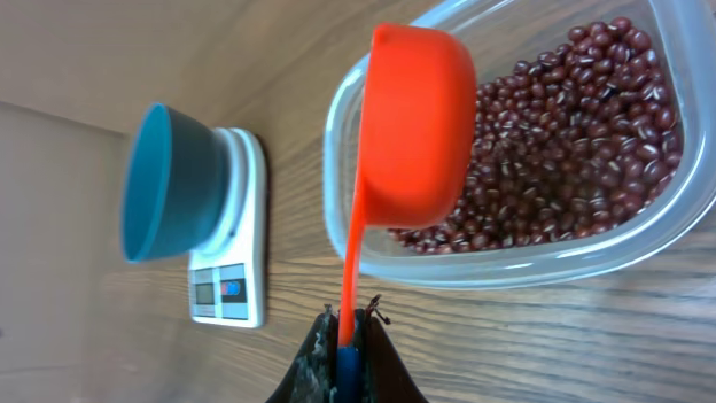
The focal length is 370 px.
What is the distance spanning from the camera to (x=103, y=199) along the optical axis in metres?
1.02

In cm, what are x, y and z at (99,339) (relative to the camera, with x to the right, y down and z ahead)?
(-61.8, 32.9, 88.6)

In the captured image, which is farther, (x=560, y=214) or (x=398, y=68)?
(x=560, y=214)

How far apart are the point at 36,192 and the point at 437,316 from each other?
1082 mm

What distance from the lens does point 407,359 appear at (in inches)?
9.29

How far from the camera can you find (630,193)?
5.22 inches

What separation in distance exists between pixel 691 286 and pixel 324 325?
151mm

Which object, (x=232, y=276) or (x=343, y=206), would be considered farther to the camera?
(x=232, y=276)

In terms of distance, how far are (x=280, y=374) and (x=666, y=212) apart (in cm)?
31.8

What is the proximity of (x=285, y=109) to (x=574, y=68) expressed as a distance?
29.9 cm

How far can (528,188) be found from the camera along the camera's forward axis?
0.552 feet

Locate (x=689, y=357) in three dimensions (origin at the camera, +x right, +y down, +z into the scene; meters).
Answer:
(0.127, 0.060, 0.142)

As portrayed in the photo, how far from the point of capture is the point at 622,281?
0.16 m

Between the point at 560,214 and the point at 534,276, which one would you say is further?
the point at 560,214

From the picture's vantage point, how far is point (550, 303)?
0.592 ft

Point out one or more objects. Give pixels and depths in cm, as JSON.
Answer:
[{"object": "bowl", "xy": [168, 183], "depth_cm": 32.1}, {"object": "orange scoop", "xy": [413, 121], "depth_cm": 9.4}]

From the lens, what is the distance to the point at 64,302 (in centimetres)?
94.8

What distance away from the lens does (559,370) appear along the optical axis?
6.83 inches
